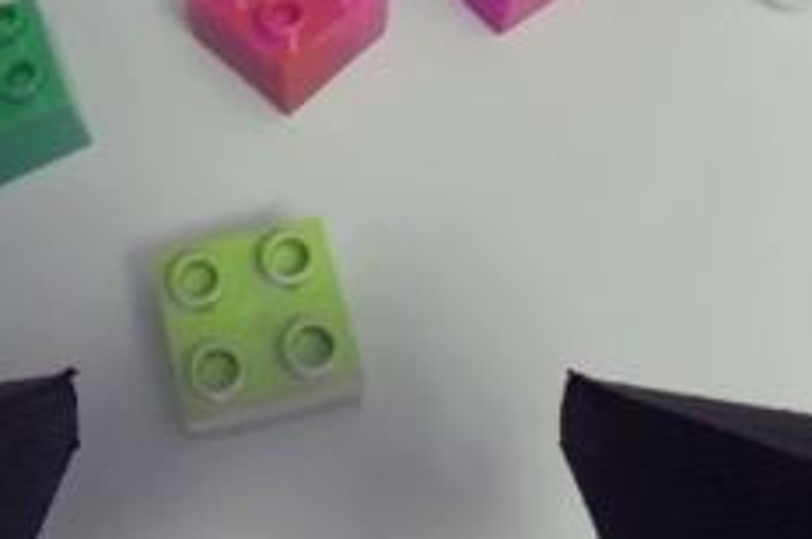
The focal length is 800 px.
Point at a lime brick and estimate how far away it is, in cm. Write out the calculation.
Position in the image: (260, 323)
Edge pixels: (232, 233), (277, 413)
Size in the image = sqrt((277 - 232)^2 + (413 - 233)^2) = 186 px
True size: about 3.3 cm
Distance from the camera = focal length * true size / size in the image = 800 * 3.3 / 186 = 14.2 cm
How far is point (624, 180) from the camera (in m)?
0.167
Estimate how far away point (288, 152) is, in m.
0.169
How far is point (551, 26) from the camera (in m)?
0.182
